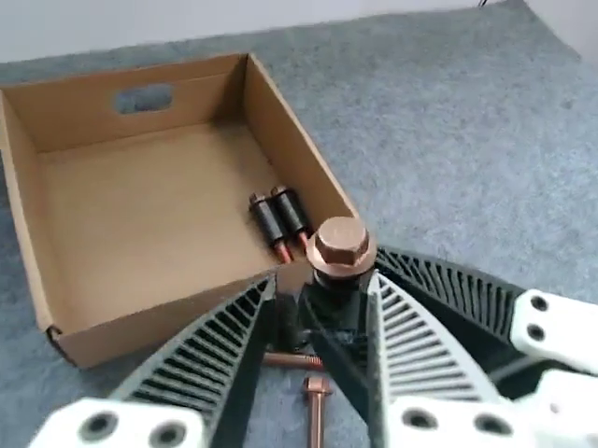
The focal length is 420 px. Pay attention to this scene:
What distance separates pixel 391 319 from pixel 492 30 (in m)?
0.637

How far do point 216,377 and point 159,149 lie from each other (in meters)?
0.309

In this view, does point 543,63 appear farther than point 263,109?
Yes

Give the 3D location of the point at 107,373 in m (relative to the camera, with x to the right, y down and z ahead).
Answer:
(-0.114, 0.091, 0.255)

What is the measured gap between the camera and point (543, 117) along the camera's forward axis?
0.494m

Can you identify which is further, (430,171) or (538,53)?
(538,53)

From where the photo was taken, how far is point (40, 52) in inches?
16.13

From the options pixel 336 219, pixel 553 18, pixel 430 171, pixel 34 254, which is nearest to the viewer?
pixel 336 219

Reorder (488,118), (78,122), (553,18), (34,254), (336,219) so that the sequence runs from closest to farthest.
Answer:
(336,219) < (34,254) < (78,122) < (488,118) < (553,18)

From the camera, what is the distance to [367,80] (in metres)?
0.480

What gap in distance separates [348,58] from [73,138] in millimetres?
316

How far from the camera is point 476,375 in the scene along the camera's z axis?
8.6cm

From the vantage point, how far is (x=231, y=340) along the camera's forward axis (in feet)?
0.336

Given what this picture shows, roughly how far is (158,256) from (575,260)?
349 millimetres

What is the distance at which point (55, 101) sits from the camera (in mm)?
311

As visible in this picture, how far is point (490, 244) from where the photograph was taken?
36.5 centimetres

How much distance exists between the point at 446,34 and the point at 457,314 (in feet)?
1.795

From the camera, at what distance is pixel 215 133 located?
38.7cm

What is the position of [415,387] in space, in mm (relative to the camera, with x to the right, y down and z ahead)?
(23, 32, 82)

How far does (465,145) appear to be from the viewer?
0.440 metres

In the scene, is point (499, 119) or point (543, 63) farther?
point (543, 63)

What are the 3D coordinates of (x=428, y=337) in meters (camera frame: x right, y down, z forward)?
(0.030, 0.026, 0.096)

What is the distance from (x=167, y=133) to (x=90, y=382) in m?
0.212
